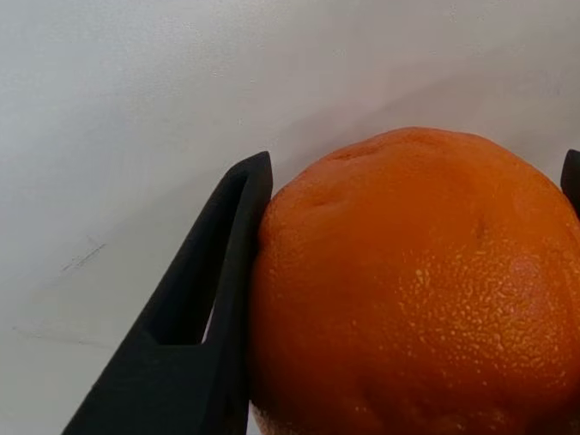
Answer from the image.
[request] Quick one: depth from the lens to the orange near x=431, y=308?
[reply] Approximately 7.7 cm.
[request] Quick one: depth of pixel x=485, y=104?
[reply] Approximately 14.8 cm.
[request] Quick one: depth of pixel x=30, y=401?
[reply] Approximately 21.4 cm.
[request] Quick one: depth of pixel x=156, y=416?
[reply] Approximately 7.4 cm.
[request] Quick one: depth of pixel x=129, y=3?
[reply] Approximately 15.1 cm.
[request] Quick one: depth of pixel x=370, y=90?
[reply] Approximately 15.2 cm.
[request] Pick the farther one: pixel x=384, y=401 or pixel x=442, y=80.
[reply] Pixel x=442, y=80.
